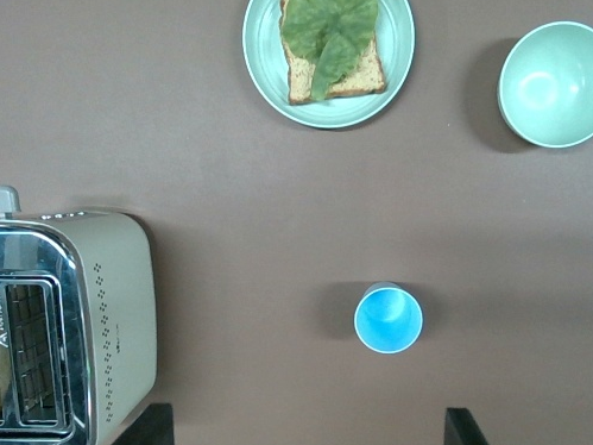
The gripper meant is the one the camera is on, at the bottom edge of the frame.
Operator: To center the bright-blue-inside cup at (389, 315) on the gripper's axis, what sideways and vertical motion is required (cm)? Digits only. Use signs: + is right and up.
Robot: (7.4, -4.9)
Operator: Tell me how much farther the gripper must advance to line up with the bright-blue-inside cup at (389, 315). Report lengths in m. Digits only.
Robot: 0.427
